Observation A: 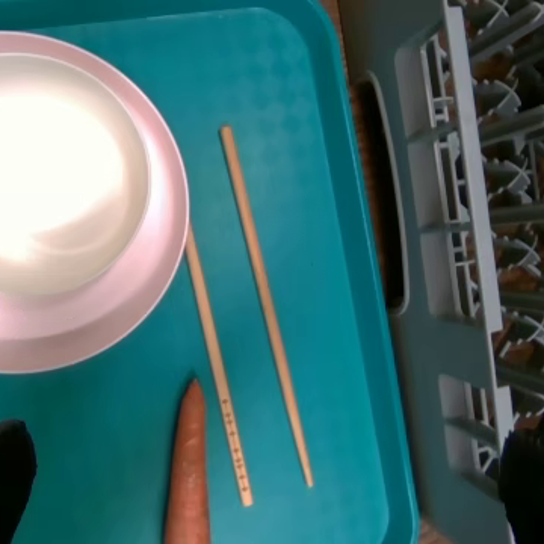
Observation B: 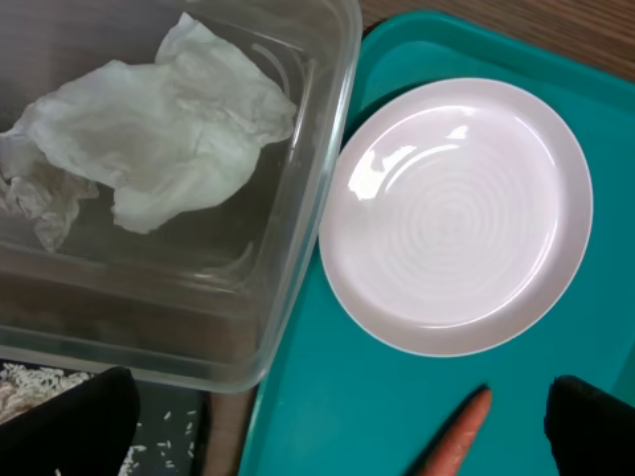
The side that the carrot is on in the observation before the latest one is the left.
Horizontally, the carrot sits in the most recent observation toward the right.
